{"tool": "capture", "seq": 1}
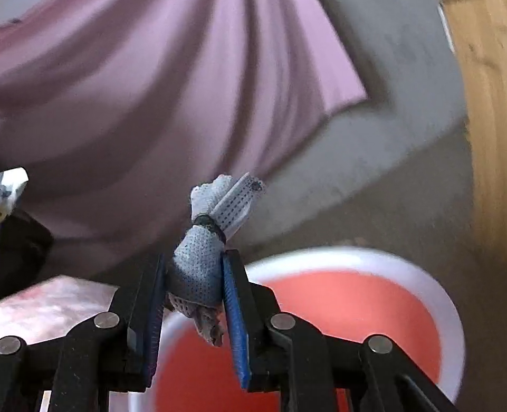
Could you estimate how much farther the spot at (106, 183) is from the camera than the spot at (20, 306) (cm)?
67.7 centimetres

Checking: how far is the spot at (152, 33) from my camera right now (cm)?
93.0 centimetres

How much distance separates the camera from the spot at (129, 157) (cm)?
101.2 centimetres

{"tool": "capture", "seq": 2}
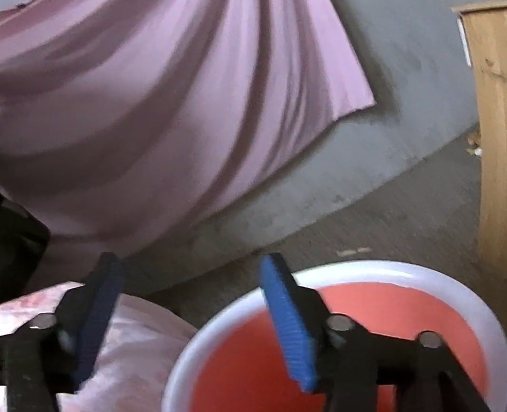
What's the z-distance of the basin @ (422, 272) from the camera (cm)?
29.4 centimetres

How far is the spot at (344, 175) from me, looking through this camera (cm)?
136.1 centimetres

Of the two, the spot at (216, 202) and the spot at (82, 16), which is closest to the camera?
the spot at (82, 16)

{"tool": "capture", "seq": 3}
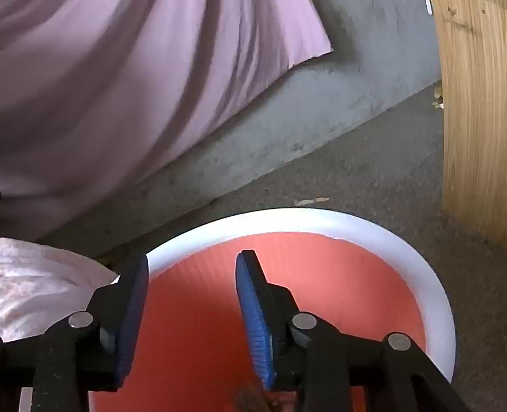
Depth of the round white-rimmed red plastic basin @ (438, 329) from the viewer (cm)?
17.4 centimetres

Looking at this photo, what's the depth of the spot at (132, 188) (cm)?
110.0 centimetres

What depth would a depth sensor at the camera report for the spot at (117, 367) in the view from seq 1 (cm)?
6.6 centimetres

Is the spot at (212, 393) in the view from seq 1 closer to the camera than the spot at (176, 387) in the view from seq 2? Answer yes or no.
no

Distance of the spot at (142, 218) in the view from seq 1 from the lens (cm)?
107.2 centimetres

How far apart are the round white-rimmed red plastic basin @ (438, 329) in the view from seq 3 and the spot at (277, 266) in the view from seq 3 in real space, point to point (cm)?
17.8 centimetres

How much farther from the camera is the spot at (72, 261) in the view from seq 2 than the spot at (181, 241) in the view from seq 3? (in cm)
66.2 centimetres

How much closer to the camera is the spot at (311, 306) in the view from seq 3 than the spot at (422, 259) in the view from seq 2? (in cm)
67.7 centimetres

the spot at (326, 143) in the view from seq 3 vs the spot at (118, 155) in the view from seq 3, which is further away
the spot at (326, 143) in the view from seq 3

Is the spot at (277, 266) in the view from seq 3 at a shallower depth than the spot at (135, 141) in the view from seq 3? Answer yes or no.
yes

